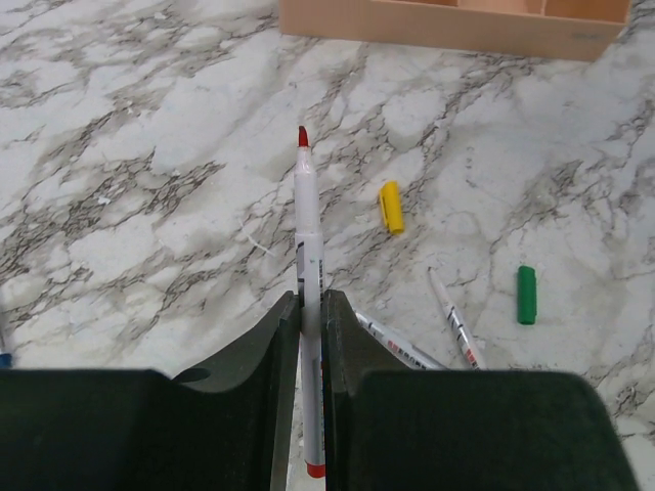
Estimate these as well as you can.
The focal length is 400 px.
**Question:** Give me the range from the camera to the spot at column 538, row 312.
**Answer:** Its depth is about 28.9 cm.

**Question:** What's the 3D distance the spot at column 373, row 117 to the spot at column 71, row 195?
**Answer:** Estimated: 24.7 cm.

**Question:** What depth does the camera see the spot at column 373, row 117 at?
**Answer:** It's 35.0 cm away.

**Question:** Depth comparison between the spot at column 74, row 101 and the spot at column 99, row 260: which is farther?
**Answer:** I think the spot at column 74, row 101.

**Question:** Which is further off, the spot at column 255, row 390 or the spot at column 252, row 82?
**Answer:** the spot at column 252, row 82

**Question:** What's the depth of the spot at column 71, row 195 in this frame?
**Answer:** 29.3 cm, roughly.

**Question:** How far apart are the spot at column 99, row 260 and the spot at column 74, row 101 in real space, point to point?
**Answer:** Close to 15.0 cm.

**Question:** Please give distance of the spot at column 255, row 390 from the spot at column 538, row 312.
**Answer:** Just about 27.8 cm.

